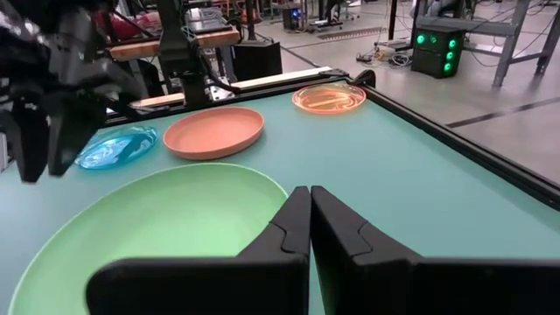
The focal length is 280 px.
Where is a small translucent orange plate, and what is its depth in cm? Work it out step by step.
Location: (325, 99)
Opposite edges: (292, 98), (365, 98)
Size in pixels = 365 − 292 = 73 px
Actual size ≈ 15.6 cm
Distance from the camera = focal length × actual size ÷ size in pixels = 280 × 15.6 ÷ 73 = 59.8 cm
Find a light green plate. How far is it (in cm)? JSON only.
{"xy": [193, 211], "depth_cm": 35.1}
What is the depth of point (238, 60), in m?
2.449
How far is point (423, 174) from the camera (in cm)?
39.1
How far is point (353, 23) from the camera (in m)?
5.329
